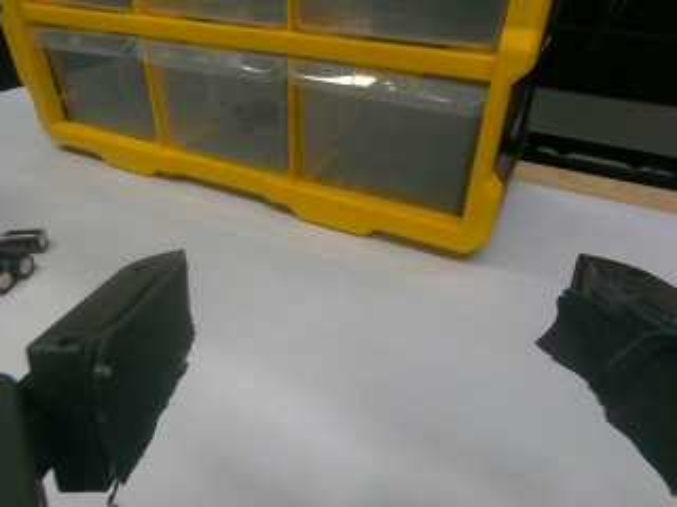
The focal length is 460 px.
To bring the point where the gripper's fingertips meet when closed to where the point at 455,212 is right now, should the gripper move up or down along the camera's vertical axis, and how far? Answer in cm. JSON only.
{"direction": "up", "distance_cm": 3.2}

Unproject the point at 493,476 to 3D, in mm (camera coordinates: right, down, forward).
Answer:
(58, 84, 173)

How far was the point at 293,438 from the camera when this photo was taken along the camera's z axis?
183 mm

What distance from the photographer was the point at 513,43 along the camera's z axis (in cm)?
21.5

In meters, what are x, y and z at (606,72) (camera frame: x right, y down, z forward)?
(0.891, -0.604, 1.539)

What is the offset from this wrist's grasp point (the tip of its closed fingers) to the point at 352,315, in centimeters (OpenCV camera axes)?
(0.1, 2.7, 13.1)

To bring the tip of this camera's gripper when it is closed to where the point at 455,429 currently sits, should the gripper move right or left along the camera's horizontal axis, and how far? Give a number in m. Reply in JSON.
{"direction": "right", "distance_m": 0.042}

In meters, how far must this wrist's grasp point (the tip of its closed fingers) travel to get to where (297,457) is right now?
0.10

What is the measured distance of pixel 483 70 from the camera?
22.8 cm

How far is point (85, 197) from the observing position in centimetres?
34.0

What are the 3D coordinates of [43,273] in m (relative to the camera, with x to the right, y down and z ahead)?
(-0.173, 0.012, 0.264)

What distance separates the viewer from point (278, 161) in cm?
32.1

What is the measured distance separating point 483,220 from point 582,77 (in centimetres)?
162.5

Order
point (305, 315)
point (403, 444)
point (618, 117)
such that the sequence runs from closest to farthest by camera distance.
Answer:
point (403, 444)
point (305, 315)
point (618, 117)

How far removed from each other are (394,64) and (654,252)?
212 millimetres

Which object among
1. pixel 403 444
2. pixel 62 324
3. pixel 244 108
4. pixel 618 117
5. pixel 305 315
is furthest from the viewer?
pixel 618 117

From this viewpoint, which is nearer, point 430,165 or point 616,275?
point 616,275

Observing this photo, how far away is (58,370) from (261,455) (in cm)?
13.2

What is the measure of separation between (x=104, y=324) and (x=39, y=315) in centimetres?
20.9

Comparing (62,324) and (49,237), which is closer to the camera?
(62,324)

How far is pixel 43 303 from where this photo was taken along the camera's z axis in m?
0.24

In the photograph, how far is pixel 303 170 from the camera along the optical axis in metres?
0.32

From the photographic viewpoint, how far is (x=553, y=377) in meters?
0.21

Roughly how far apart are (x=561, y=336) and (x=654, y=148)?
181.1 cm

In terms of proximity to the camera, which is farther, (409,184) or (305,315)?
(409,184)

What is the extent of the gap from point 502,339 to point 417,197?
0.10 m

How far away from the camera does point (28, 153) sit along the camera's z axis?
0.40 meters
